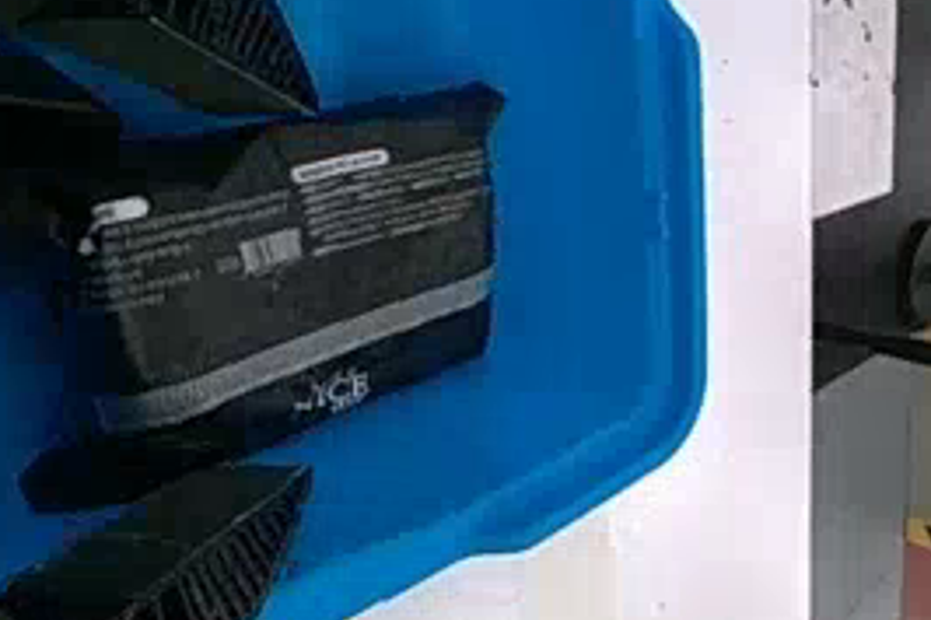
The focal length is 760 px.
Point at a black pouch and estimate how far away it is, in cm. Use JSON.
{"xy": [278, 243], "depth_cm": 16.7}
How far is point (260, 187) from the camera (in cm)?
16.3
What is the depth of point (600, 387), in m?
0.225
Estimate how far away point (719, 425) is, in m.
0.362
